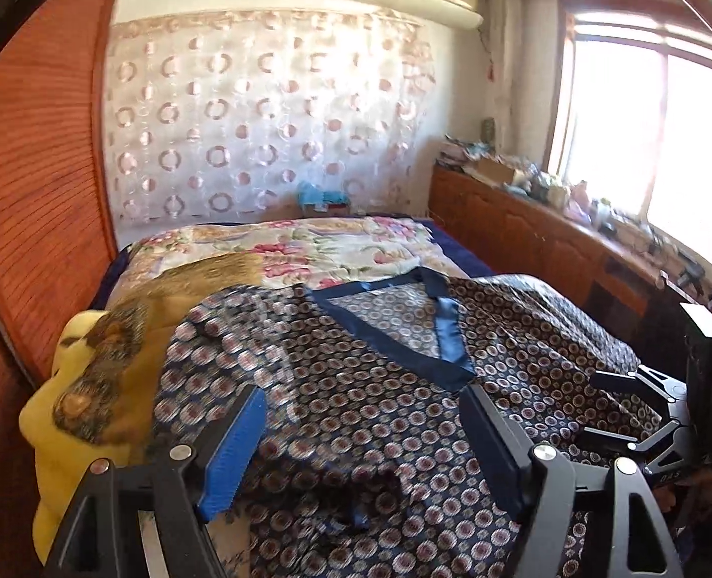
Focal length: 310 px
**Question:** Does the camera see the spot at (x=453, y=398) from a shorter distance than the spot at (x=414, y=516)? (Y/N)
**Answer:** N

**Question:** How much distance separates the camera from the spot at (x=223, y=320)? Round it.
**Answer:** approx. 25 cm

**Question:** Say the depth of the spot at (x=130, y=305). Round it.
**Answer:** approx. 28 cm

